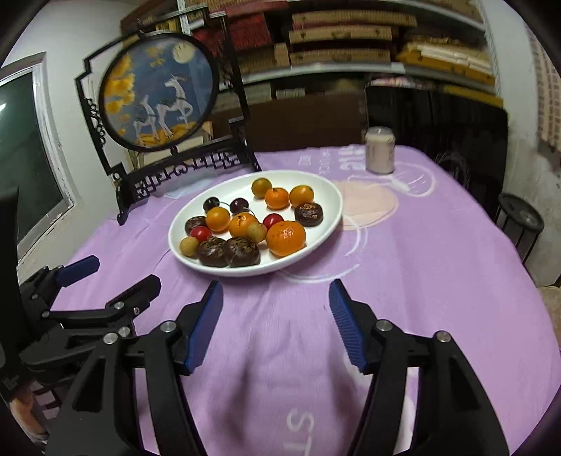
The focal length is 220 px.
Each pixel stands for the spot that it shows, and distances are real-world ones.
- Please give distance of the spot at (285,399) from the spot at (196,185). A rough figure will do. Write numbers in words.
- Fifty-one centimetres
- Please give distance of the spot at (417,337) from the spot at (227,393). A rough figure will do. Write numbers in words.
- Fifteen centimetres
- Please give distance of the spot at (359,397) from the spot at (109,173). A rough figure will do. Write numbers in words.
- Sixty-five centimetres
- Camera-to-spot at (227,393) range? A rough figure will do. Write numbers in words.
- Fourteen centimetres
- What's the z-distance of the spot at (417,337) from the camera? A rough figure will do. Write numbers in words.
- Seven centimetres
